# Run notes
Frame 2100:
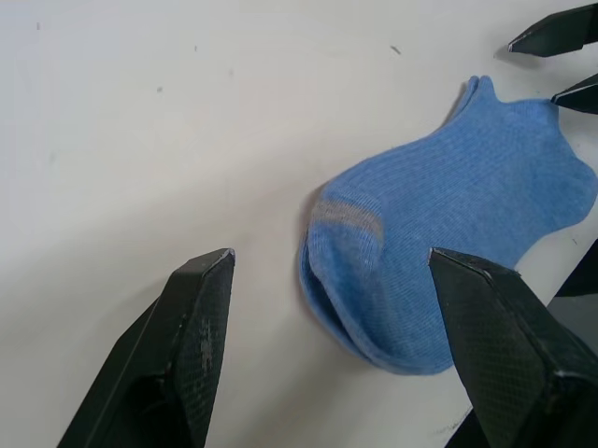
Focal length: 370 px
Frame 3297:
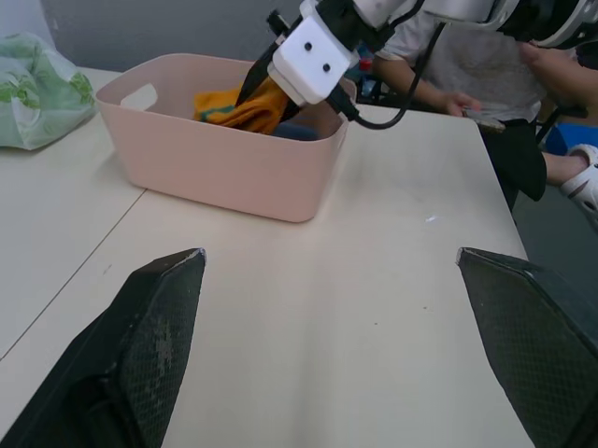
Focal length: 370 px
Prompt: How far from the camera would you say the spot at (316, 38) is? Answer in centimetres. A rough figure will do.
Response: 25

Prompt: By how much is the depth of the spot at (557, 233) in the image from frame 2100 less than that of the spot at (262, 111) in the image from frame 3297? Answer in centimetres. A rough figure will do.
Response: 10

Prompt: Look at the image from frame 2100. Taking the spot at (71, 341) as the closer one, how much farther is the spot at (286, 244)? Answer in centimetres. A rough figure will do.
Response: 4

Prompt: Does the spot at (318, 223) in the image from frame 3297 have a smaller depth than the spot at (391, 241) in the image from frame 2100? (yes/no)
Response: no

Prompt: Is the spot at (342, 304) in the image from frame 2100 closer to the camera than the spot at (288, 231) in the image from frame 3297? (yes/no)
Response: yes

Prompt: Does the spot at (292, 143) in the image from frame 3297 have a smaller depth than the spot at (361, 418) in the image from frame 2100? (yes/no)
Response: no

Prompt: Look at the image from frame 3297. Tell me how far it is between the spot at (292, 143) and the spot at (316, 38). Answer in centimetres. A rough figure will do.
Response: 8

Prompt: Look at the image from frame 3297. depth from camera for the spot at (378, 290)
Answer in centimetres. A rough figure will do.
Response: 30

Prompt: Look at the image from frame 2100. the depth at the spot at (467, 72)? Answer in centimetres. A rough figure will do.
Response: 25

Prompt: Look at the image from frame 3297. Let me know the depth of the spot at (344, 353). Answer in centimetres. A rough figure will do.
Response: 26

